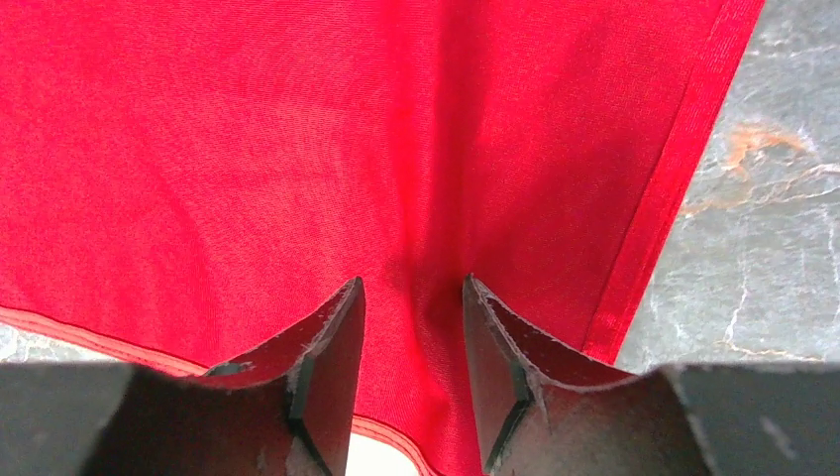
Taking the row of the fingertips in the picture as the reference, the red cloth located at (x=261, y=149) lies above it.
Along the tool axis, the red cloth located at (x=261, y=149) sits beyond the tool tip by 1.9 in.
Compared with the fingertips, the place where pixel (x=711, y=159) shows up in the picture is higher.
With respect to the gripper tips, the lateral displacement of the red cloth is 2.3 in to the left.
